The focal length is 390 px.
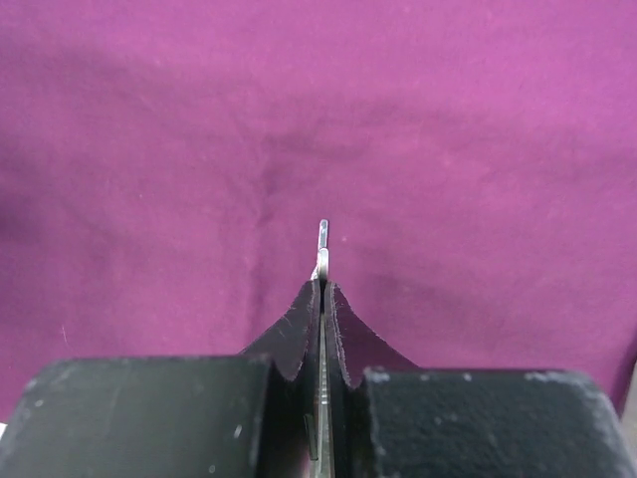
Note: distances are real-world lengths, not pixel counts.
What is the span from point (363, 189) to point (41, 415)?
0.158 m

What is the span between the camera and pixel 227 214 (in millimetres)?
191

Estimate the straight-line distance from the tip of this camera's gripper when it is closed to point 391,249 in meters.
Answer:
0.049

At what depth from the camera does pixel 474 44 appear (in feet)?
0.516

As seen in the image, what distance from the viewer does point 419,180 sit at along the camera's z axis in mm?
174

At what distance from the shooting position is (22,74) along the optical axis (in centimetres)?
18.9

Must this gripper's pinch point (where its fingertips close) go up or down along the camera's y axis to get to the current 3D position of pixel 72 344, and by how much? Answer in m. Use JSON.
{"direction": "down", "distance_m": 0.040}

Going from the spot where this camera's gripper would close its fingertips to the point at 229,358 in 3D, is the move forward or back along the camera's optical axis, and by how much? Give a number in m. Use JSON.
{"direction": "back", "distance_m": 0.115}

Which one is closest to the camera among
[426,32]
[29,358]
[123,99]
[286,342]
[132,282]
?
[286,342]

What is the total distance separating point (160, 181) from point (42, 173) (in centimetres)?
6.7

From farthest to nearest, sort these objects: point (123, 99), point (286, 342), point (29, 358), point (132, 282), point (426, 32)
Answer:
point (29, 358) → point (132, 282) → point (123, 99) → point (426, 32) → point (286, 342)

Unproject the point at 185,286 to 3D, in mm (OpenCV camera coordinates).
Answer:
(-74, 21, 205)

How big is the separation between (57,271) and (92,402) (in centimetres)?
22.5

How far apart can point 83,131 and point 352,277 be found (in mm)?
152

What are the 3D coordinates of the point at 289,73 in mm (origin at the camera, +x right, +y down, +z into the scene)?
(-16, -75, 170)

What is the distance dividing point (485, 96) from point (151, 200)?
16.2cm

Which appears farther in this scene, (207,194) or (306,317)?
(207,194)

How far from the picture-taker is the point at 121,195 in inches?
7.78

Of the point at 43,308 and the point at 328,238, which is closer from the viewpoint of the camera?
the point at 328,238

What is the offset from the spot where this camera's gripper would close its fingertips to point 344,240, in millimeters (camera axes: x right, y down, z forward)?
(10, -20, 36)

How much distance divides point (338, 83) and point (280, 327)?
0.116 meters

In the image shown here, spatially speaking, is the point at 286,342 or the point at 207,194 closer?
the point at 286,342

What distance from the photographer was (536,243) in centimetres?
17.2

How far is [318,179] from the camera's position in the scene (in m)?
0.180

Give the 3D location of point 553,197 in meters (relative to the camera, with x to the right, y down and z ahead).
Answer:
(0.098, -0.020, 0.167)

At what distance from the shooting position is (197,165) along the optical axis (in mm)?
188

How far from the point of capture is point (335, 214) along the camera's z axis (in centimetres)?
18.3
